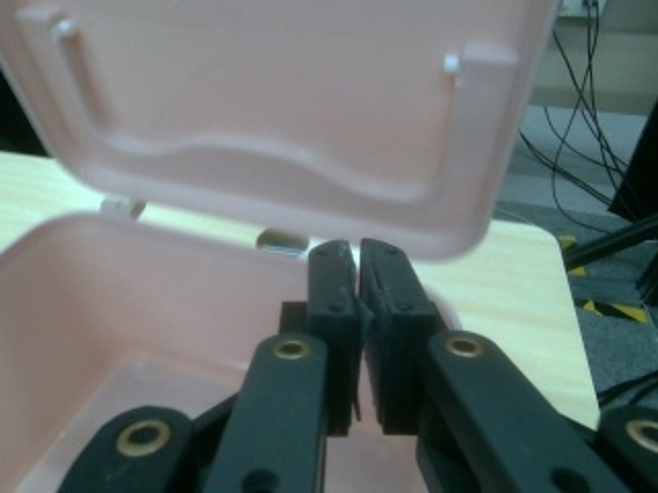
How much distance separates the camera from the spot at (x=591, y=202)?
A) 783 millimetres
B) 1598 millimetres
B) 1598 millimetres
the depth at the spot at (x=379, y=169)?
A) 93 millimetres
B) 43 millimetres
C) 200 millimetres
C) 200 millimetres
Farther one, the spot at (x=198, y=58) or the spot at (x=648, y=350)?
A) the spot at (x=198, y=58)
B) the spot at (x=648, y=350)
B) the spot at (x=648, y=350)
Can you tell how far the spot at (x=301, y=85) is from the camera?
A) 130 millimetres
B) 187 millimetres
C) 270 millimetres
B) 187 millimetres
Estimate how far from the lens the spot at (x=348, y=99) is.
A) 185 millimetres
B) 320 millimetres
C) 107 millimetres
A) 185 millimetres
What's the range from the camera to the spot at (x=128, y=280)?
A) 2489 millimetres
B) 1168 millimetres
C) 257 millimetres
D) 548 millimetres
C) 257 millimetres
What is the distance between the spot at (x=591, y=202) and the spot at (x=648, y=350), measured point to point?
A) 380 millimetres
B) 1088 millimetres
C) 1841 millimetres
D) 643 millimetres
D) 643 millimetres
